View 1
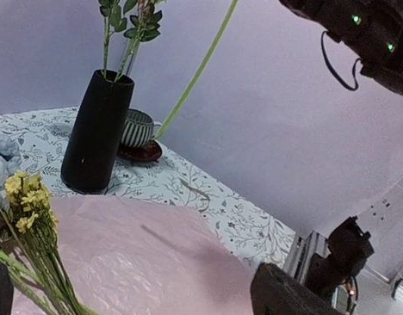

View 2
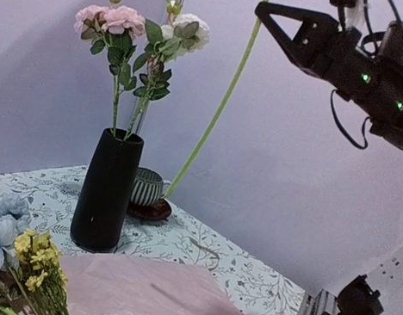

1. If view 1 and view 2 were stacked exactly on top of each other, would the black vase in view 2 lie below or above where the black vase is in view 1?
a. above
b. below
b
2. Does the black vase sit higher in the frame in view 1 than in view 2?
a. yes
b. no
a
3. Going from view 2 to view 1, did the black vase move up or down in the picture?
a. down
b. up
b
